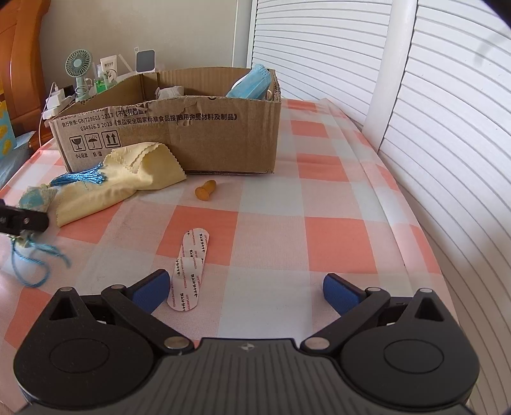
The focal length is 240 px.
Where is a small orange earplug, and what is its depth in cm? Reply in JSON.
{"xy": [206, 191], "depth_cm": 20.6}
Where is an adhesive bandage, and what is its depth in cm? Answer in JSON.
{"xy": [188, 270], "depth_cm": 15.8}
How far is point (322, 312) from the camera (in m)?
0.139
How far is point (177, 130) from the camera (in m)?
0.197
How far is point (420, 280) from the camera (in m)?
0.154
